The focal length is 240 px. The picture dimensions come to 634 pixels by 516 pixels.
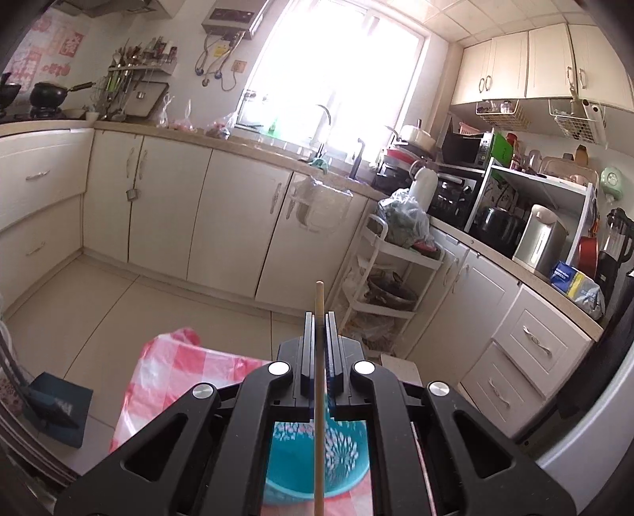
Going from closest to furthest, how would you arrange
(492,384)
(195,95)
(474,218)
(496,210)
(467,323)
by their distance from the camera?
1. (492,384)
2. (467,323)
3. (496,210)
4. (474,218)
5. (195,95)

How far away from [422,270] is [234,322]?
964 millimetres

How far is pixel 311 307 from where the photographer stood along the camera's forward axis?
1.292 m

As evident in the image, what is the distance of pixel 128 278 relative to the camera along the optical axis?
1.023 m

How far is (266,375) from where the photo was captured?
7.5 centimetres

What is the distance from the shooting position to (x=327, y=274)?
4.007 ft

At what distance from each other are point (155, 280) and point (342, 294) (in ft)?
3.260

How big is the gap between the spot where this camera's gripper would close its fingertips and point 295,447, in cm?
27.4

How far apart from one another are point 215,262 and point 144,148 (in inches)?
26.26

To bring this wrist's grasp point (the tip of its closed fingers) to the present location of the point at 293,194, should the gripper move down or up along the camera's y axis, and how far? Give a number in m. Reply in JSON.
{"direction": "up", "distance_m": 0.303}

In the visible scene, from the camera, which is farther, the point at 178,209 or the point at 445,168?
the point at 445,168

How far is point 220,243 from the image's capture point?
3.553 feet

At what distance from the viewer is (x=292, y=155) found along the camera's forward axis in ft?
4.785

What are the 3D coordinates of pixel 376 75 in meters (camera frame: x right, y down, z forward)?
(0.447, -1.327, 1.371)

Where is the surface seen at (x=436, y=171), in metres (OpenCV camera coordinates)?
(0.677, -0.482, 1.189)

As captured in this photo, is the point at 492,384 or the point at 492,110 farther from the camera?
the point at 492,110

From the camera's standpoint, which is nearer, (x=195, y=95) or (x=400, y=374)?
(x=400, y=374)

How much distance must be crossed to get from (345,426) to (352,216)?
0.985m

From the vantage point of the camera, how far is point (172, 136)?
2.775ft

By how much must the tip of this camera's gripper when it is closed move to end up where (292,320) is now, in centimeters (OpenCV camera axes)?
(-12.3, 30.9, 117.2)

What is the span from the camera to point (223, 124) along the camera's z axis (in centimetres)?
112.7

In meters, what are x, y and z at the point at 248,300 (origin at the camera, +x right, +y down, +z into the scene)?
(-0.350, 0.221, 1.231)

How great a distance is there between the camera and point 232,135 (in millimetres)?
1327

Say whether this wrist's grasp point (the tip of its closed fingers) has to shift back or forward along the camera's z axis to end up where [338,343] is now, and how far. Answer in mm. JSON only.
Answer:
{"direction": "back", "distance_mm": 34}

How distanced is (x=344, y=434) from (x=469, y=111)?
1.895 m

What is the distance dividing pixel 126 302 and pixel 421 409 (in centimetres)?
124.6

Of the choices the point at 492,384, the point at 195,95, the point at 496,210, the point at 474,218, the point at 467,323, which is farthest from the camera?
the point at 195,95
